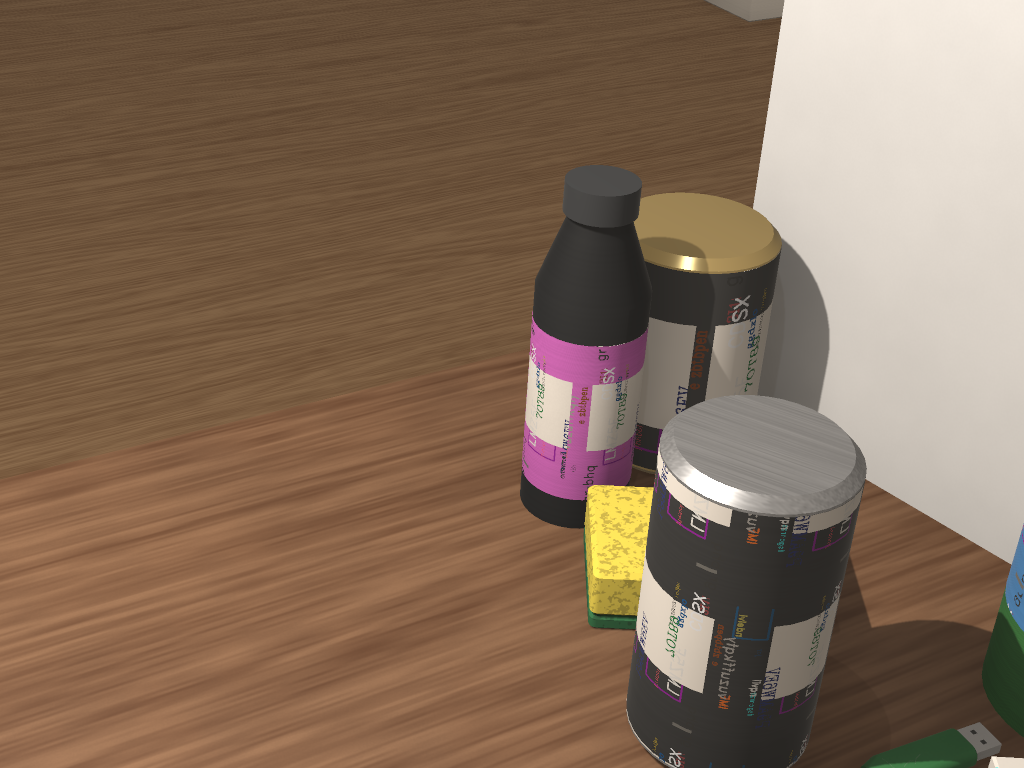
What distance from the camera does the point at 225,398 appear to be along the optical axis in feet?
6.514

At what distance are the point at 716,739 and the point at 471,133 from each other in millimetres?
2413

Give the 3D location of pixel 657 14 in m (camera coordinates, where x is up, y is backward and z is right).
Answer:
(0.877, -3.534, 0.345)

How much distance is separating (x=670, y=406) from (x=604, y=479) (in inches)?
1.93

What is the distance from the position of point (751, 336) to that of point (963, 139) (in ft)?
0.393

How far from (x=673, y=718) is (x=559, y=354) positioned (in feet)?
0.520

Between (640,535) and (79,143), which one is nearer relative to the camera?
(640,535)

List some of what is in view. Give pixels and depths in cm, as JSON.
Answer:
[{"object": "plug", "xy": [941, 750], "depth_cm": 52.1}]

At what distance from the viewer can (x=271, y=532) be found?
620 millimetres

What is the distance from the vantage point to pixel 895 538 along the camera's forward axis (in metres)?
0.641

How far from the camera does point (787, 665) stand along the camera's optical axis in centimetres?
48.4

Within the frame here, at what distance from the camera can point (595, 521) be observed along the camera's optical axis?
59.4 cm

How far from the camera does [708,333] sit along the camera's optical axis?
62.8 cm

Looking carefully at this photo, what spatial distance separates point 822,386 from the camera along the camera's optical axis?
0.681m

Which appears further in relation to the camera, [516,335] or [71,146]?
[71,146]

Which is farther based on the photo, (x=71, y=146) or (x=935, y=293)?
(x=71, y=146)

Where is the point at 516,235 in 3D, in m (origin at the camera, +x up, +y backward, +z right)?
(0.246, -2.462, 0.007)

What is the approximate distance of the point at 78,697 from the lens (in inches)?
20.95
